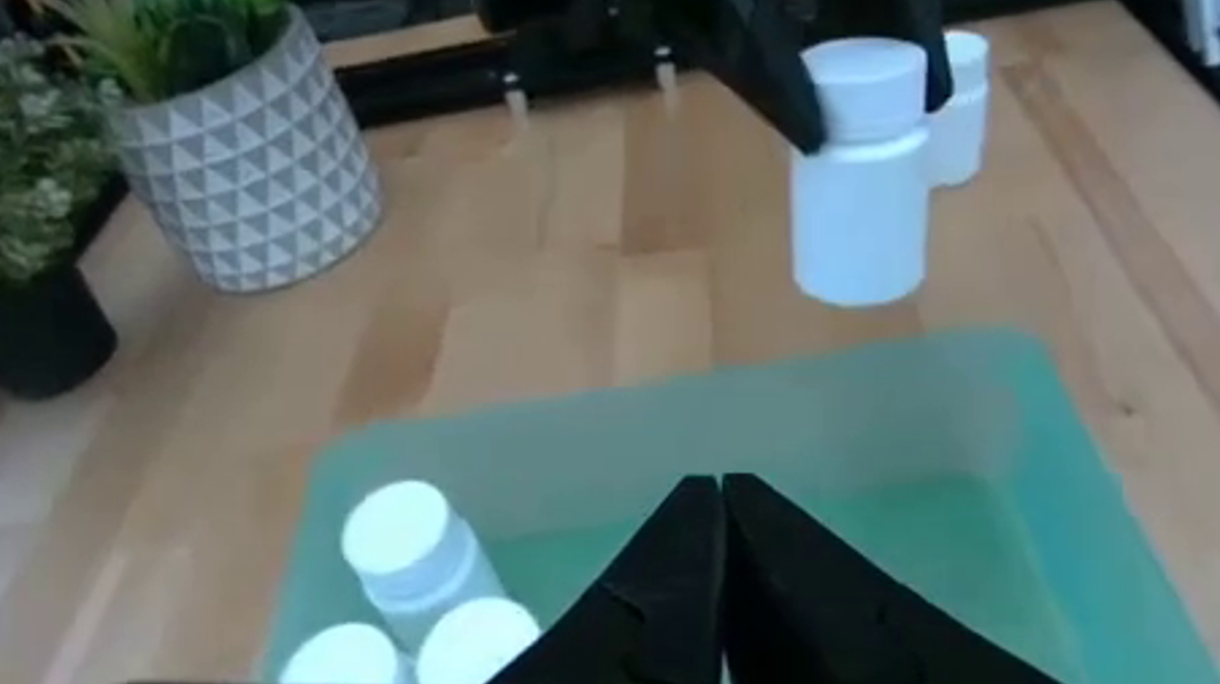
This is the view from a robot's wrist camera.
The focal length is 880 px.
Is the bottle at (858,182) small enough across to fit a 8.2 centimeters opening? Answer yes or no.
Yes.
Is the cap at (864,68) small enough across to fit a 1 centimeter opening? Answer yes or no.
No.
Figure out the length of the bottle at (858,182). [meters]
0.08 meters.
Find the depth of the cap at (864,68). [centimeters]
24 centimeters.
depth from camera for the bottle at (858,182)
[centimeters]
25 centimeters.
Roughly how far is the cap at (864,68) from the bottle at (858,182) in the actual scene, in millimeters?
31 millimeters.
